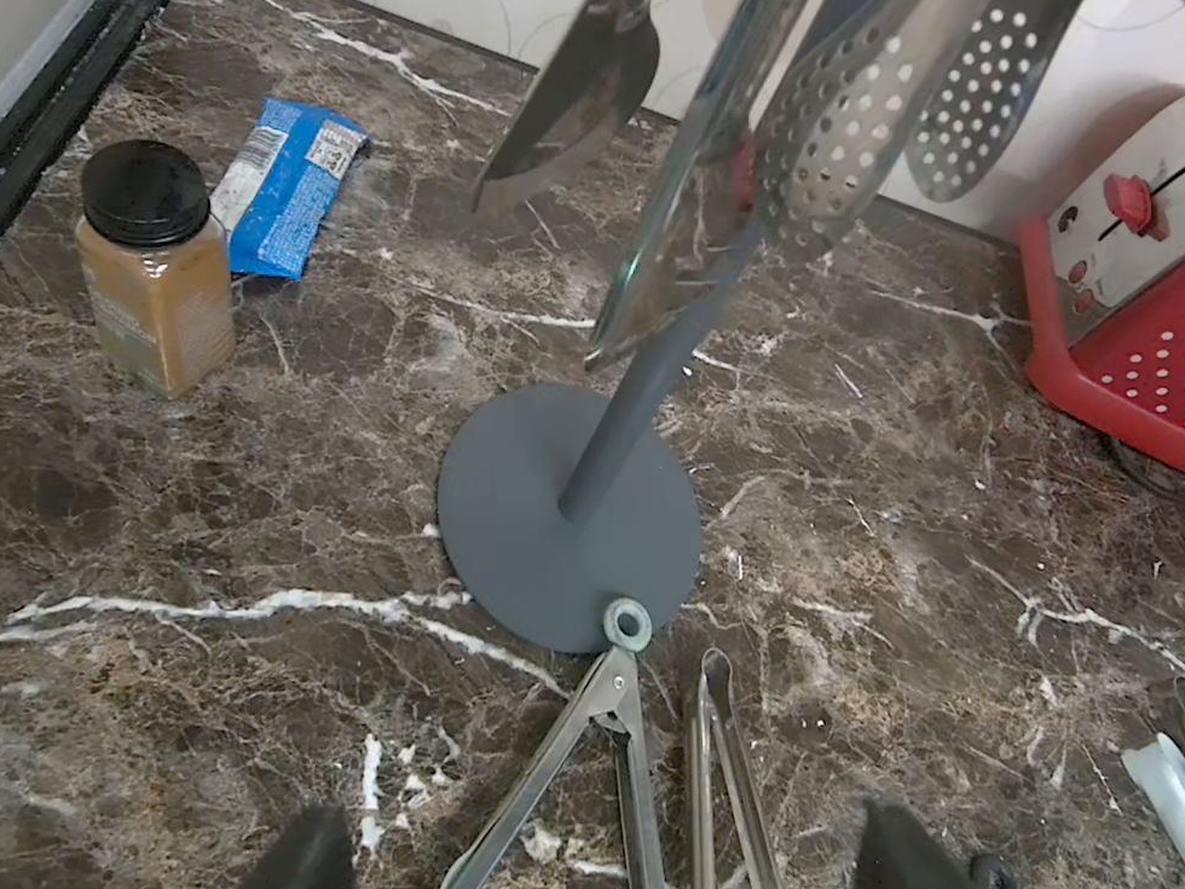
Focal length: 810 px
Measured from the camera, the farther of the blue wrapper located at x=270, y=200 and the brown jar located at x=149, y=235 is the blue wrapper.
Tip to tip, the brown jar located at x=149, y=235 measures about 0.106 metres.
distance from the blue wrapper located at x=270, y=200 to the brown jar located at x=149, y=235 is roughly 0.141 metres
